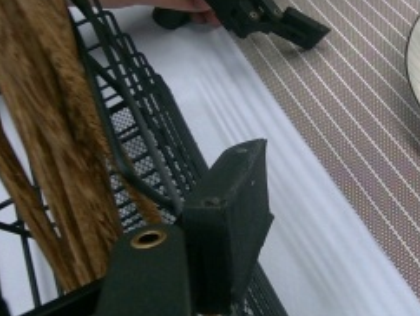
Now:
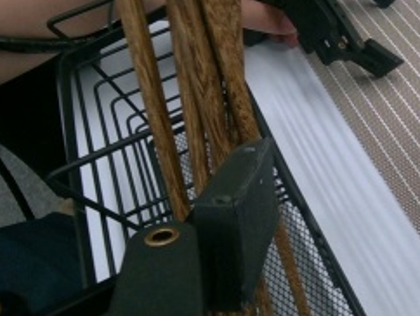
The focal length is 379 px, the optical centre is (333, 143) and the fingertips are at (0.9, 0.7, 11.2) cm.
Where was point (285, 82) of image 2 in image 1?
[210, 64]
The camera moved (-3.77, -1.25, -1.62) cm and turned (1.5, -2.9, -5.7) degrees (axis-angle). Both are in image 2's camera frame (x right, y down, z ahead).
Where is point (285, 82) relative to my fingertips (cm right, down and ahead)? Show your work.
Match in image 1: (210, 64)
Lens distortion: small
With the camera's turn undone = (210, 64) rotated by (-1.5, 2.9, 5.7) degrees = (239, 65)
Shift in x = 239 - 285 = -46 px
Pixels from centre = 239 - 333 = -94 px
Depth = (focal length * move right - pixels from centre * move ahead) / shift = (379 * (-3.77) - (-94) * (-1.62)) / (-46) = (-1428.83 - 152.28) / (-46) = -1581.11 / (-46) = 34.4 cm
Right of the camera = (x - centre x) * depth / focal length = (285 - 333) * 34.4 / 379 = -4.4 cm
Down from the camera = (y - centre y) * depth / focal length = (82 - 143) * 34.4 / 379 = -5.5 cm
Offset = (right, down, depth) - fingertips = (-4.4, -5.5, 34.4) - (0.9, 0.7, 11.2) = (-5.3, -6.2, 23.2) cm
Would closing now pinch that exact spot? no
